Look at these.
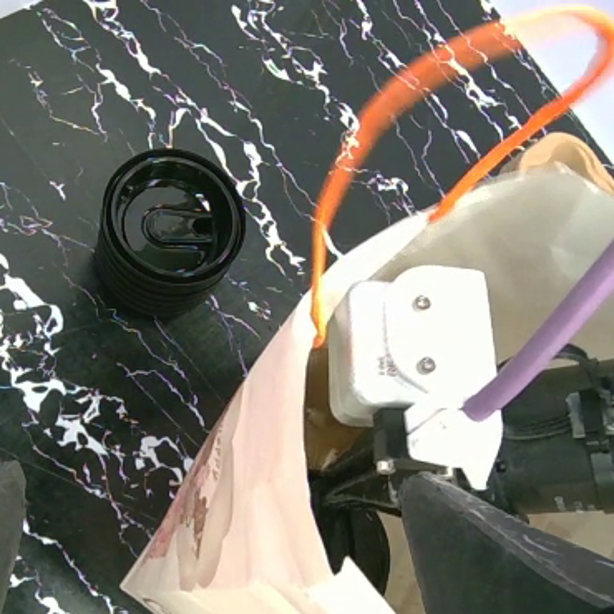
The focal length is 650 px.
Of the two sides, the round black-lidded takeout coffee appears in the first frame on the left.
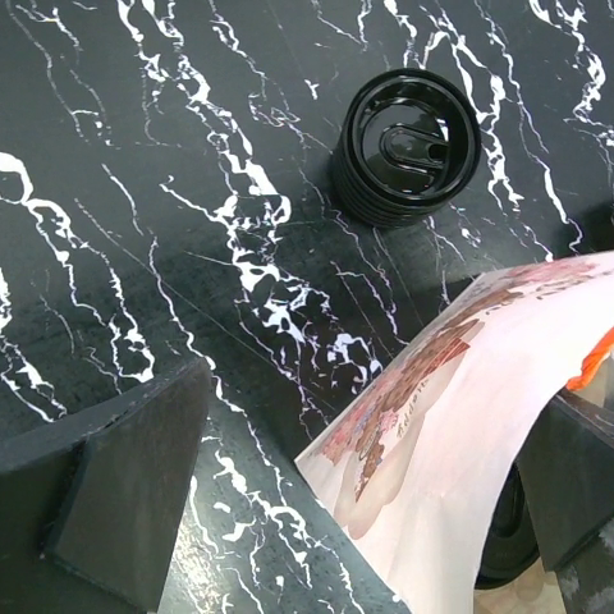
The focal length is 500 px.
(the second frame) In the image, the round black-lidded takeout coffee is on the right.
